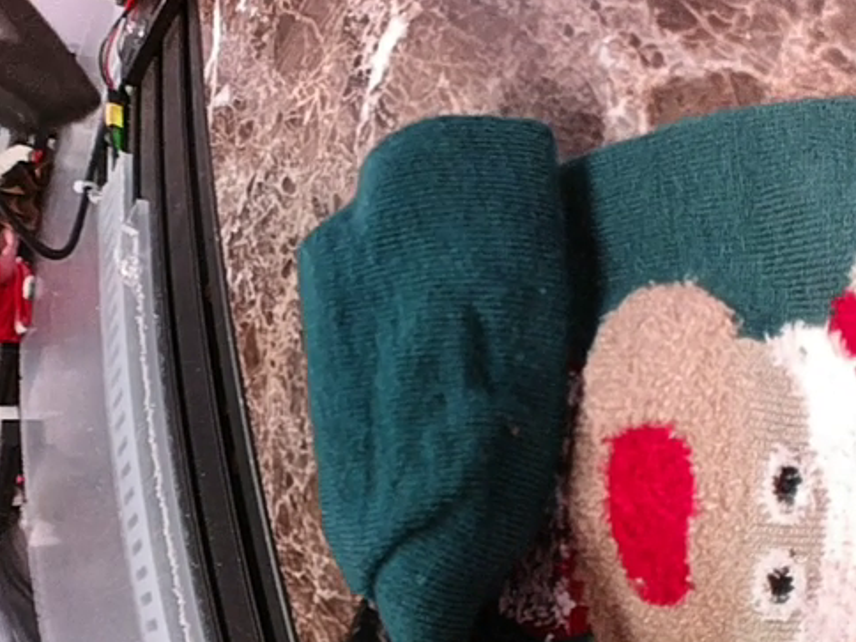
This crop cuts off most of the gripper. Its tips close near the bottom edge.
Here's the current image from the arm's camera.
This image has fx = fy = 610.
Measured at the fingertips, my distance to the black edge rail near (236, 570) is 100 millimetres.
